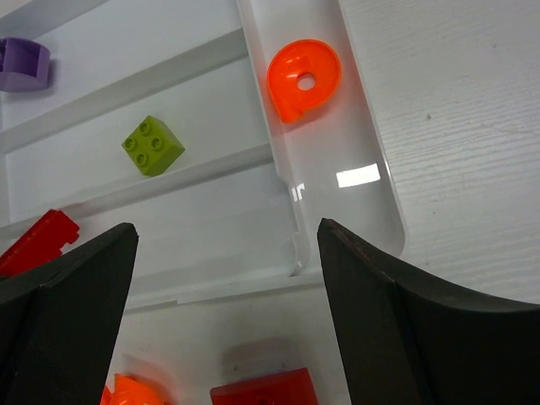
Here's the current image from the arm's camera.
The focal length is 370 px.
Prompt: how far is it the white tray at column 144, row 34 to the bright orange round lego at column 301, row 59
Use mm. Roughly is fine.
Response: Approx. 143 mm

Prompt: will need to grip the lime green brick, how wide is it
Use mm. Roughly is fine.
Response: Approx. 35 mm

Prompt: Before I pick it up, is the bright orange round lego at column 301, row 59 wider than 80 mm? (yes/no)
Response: No

